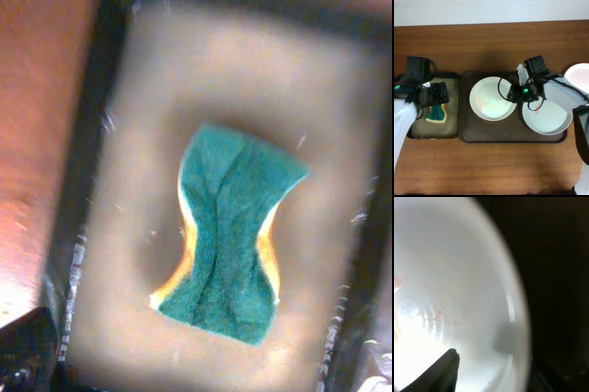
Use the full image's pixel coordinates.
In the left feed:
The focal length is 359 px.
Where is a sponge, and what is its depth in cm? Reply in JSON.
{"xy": [229, 237], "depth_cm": 19.6}
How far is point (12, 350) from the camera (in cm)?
7.6
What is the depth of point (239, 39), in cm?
23.1
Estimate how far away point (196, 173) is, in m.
0.198
